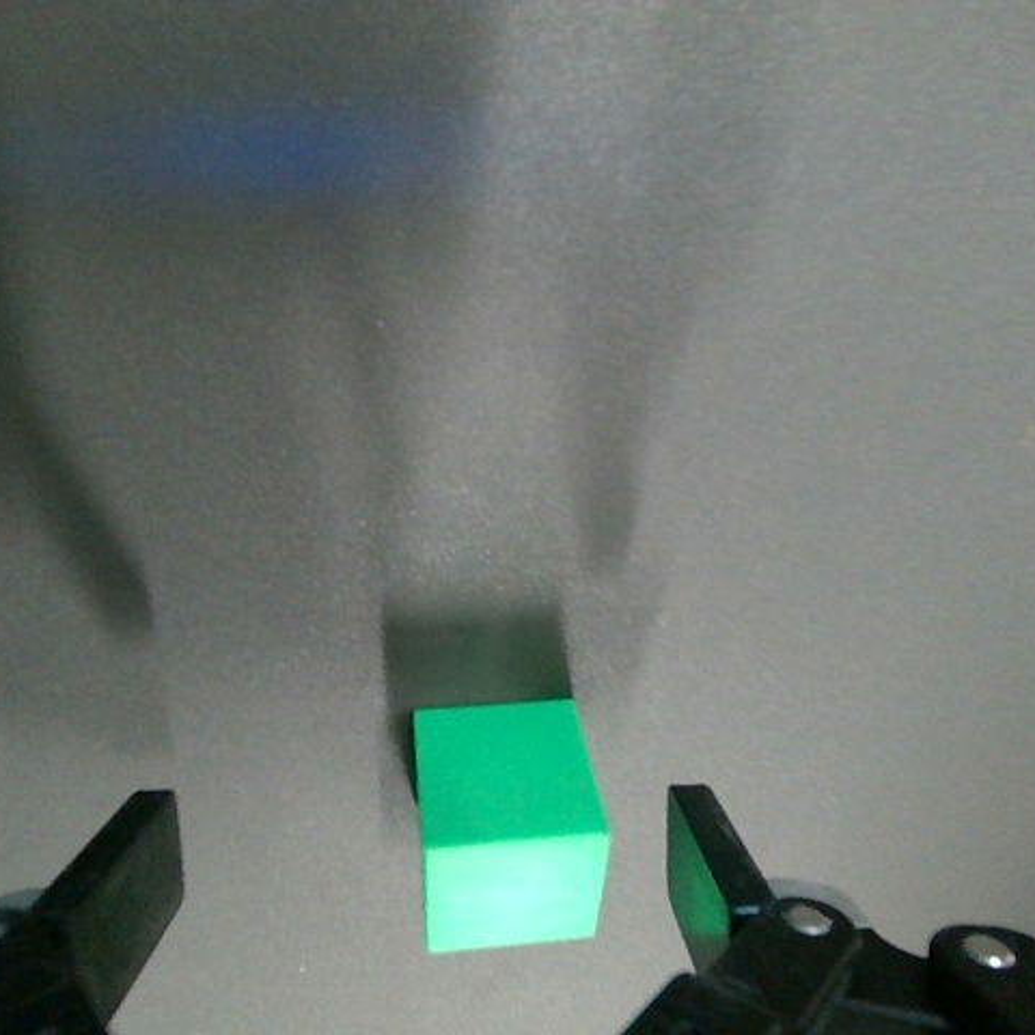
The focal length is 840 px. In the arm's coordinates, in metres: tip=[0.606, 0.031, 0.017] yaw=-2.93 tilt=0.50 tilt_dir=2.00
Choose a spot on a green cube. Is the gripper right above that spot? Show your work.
Green cube: at (512, 822)
Spot straight below the gripper: (426, 842)
Error right in the image ~ 0.016 m
Error up in the image ~ 0.009 m
Image right, in the arm's axes = (cos(yaw), sin(yaw)) = (cos(-2.93), sin(-2.93)) = (-0.978, -0.210)
Image up, in the arm's axes = (-sin(yaw), cos(yaw)) = (0.210, -0.978)
Move = error right * image right + error up * image up = 0.016 * (-0.978, -0.210) + 0.009 * (0.210, -0.978) = (-0.014, -0.012) m
Target = tip + move = (0.606, 0.031) + (-0.014, -0.012) = (0.592, 0.019) m
Distance to move = sqrt((-0.014)**2 + (-0.012)**2) = 0.018 m
Lined up (within 0.02 m)? 0.018 < 0.02, so yes
